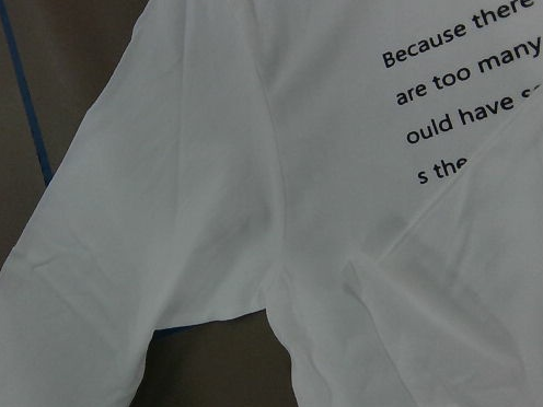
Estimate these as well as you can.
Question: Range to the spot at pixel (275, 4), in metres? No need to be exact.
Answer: 0.31 m

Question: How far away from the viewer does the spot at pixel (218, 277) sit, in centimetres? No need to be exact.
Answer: 34 cm

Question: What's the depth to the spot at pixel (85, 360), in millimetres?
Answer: 390 mm

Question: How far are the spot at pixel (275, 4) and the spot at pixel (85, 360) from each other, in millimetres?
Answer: 294 mm

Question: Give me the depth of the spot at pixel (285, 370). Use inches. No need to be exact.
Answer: 12 in

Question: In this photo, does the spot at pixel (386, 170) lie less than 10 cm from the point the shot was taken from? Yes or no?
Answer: no

